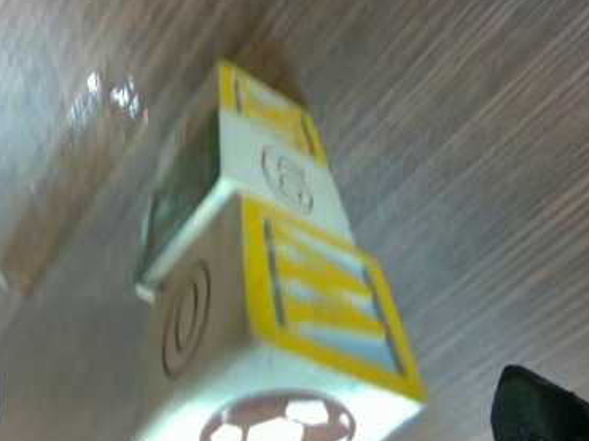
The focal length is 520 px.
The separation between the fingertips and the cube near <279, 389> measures 33 mm.
